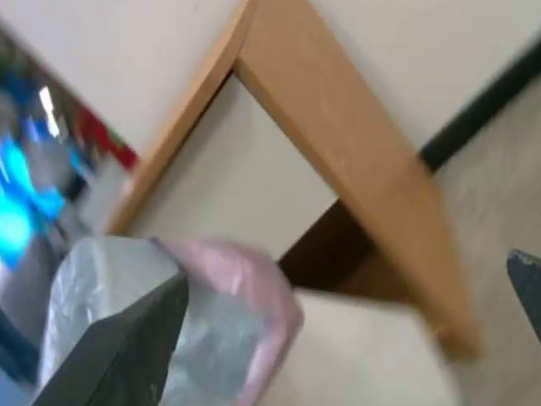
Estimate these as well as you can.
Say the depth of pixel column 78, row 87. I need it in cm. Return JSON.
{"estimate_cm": 81.9}
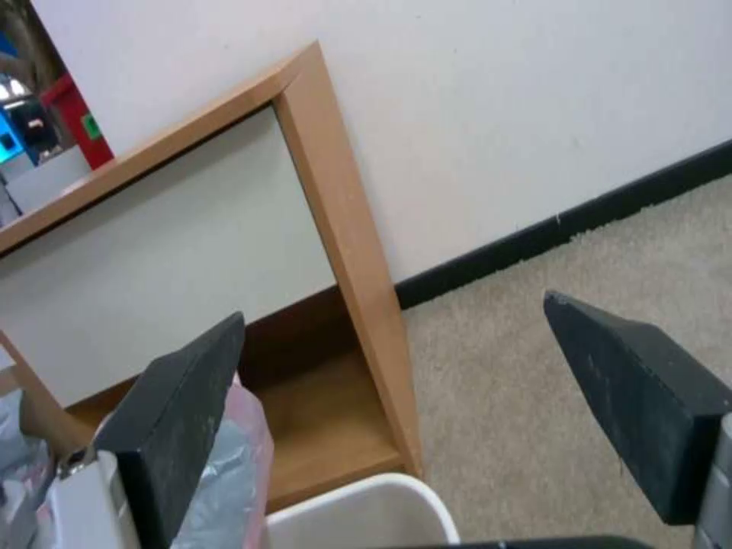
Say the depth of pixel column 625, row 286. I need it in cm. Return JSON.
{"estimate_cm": 67.0}
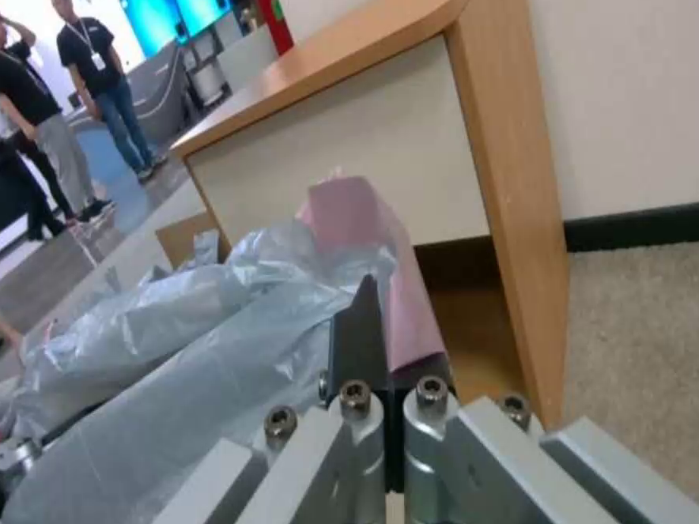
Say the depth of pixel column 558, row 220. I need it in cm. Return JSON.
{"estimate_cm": 66.5}
